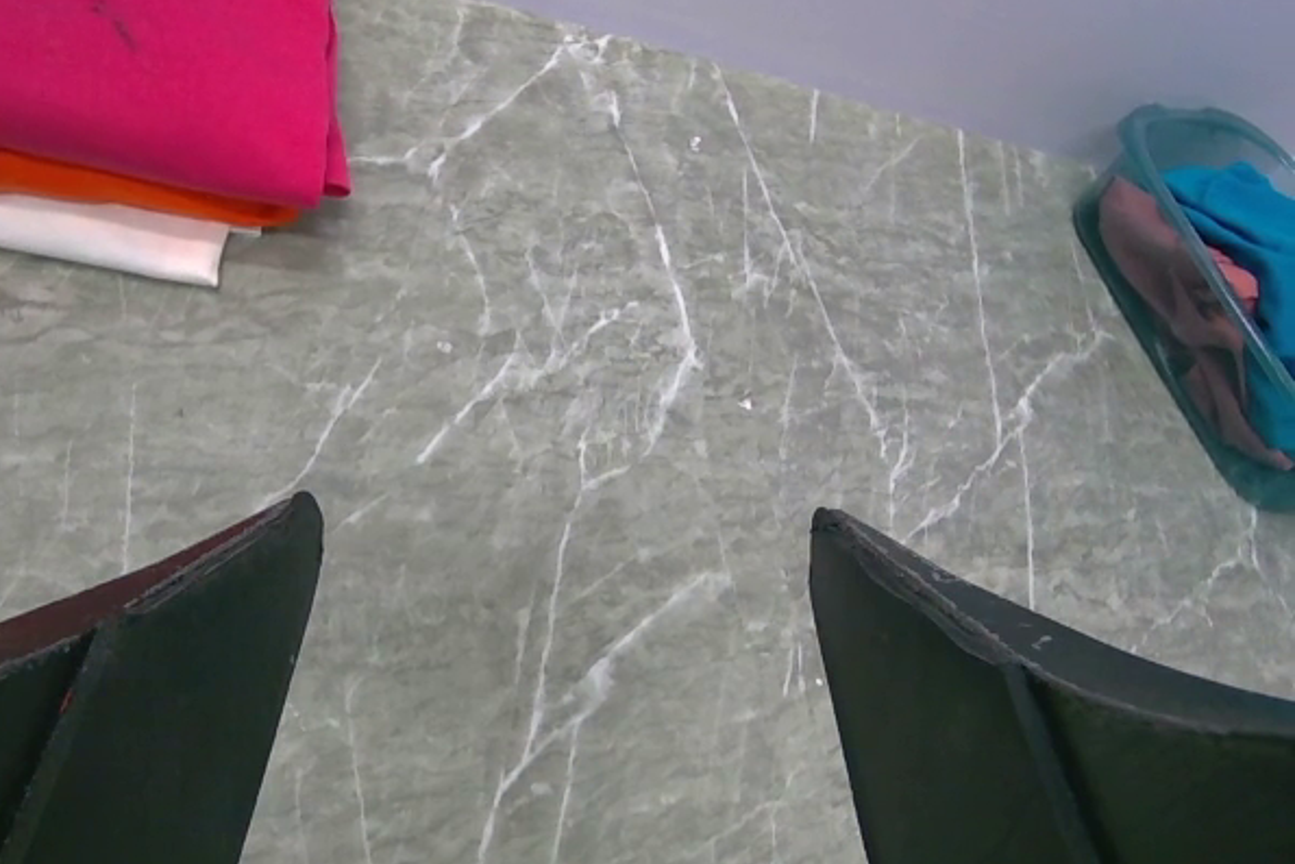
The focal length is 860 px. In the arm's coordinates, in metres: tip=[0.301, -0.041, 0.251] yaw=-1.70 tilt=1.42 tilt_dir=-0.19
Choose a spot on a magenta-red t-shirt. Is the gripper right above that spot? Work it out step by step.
Magenta-red t-shirt: at (109, 27)
Going straight down, the gripper lands at: (360, 743)
Error right in the picture ≈ -0.153 m
Error up in the picture ≈ 0.251 m
Picture right, in the arm's axes = (cos(yaw), sin(yaw)) = (cos(-1.70), sin(-1.70)) = (-0.129, -0.992)
Picture up, in the arm's axes = (-sin(yaw), cos(yaw)) = (0.992, -0.129)
Move = error right × picture right + error up × picture up = -0.153 × (-0.129, -0.992) + 0.251 × (0.992, -0.129) = (0.269, 0.119) m
Target = tip + move = (0.301, -0.041) + (0.269, 0.119) = (0.570, 0.078) m
Distance to move = √(0.269² + 0.119²) = 0.294 m
Lined up (within 0.02 m)? 0.294 ≥ 0.02, so no
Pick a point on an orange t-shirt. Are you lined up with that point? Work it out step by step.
Orange t-shirt: at (55, 177)
Going straight down, the gripper lands at: (360, 743)
Error right in the picture ≈ -0.166 m
Error up in the picture ≈ 0.208 m
Picture right, in the arm's axes = (cos(yaw), sin(yaw)) = (cos(-1.70), sin(-1.70)) = (-0.129, -0.992)
Picture up, in the arm's axes = (-sin(yaw), cos(yaw)) = (0.992, -0.129)
Move = error right × picture right + error up × picture up = -0.166 × (-0.129, -0.992) + 0.208 × (0.992, -0.129) = (0.228, 0.138) m
Target = tip + move = (0.301, -0.041) + (0.228, 0.138) = (0.529, 0.097) m
Distance to move = √(0.228² + 0.138²) = 0.267 m
Lined up (within 0.02 m)? 0.267 ≥ 0.02, so no
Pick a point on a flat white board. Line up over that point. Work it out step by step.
Flat white board: at (101, 231)
Going straight down, the gripper lands at: (360, 743)
Error right in the picture ≈ -0.148 m
Error up in the picture ≈ 0.202 m
Picture right, in the arm's axes = (cos(yaw), sin(yaw)) = (cos(-1.70), sin(-1.70)) = (-0.129, -0.992)
Picture up, in the arm's axes = (-sin(yaw), cos(yaw)) = (0.992, -0.129)
Move = error right × picture right + error up × picture up = -0.148 × (-0.129, -0.992) + 0.202 × (0.992, -0.129) = (0.219, 0.121) m
Target = tip + move = (0.301, -0.041) + (0.219, 0.121) = (0.520, 0.080) m
Distance to move = √(0.219² + 0.121²) = 0.250 m
Lined up before the move (within 0.02 m)? 0.250 ≥ 0.02, so no
